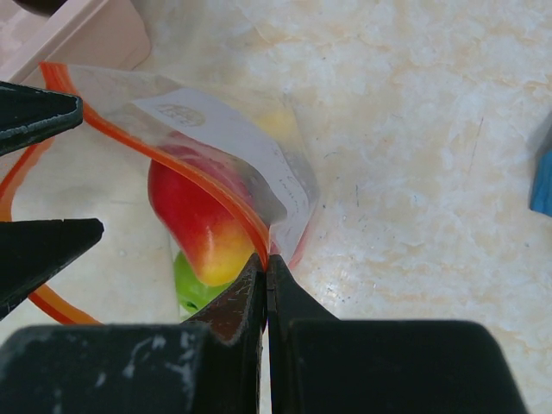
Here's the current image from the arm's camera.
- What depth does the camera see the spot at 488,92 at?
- 37.7 cm
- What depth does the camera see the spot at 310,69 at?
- 37.6 cm
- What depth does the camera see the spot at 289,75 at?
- 37.6 cm
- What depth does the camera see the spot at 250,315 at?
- 8.2 cm
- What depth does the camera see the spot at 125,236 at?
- 37.9 cm
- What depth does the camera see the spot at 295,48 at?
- 37.6 cm
